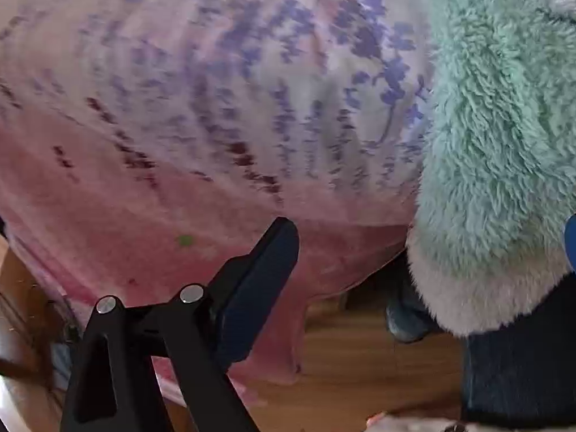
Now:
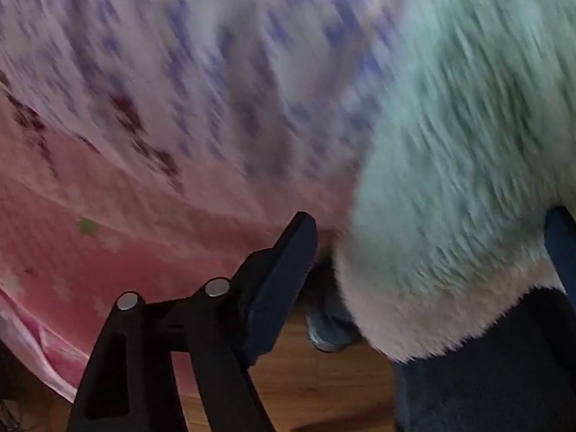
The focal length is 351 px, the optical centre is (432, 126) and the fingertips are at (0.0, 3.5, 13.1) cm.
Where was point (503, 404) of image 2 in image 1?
[552, 374]
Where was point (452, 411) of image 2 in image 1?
[509, 381]
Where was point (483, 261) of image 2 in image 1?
[513, 245]
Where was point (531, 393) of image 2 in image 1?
out of view
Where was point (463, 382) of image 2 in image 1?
[520, 354]
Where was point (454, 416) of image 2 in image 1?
[511, 384]
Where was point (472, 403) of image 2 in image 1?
[527, 373]
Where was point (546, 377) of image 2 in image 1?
out of view
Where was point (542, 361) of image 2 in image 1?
out of view
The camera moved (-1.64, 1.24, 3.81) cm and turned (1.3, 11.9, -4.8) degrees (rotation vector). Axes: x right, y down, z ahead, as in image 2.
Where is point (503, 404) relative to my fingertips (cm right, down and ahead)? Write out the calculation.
Same point in image 1: (552, 374)
Lens distortion: too large to triangulate
Depth by eye: about 17.4 cm
Right of the camera: about 4.7 cm
Down from the camera: about 18.4 cm
Offset = (right, down, depth) - fingertips = (4.7, 18.4, 17.4) - (0.0, 3.5, 13.1) = (4.7, 14.9, 4.3) cm
Between the fingers? no
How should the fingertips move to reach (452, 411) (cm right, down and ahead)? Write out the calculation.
Same point in image 1: (509, 381)
Lens distortion: too large to triangulate
Depth by eye: about 18.1 cm
Right of the camera: about 1.4 cm
Down from the camera: about 19.6 cm
Offset = (right, down, depth) - fingertips = (1.4, 19.6, 18.1) - (0.0, 3.5, 13.1) = (1.4, 16.1, 5.0) cm
Between the fingers? no
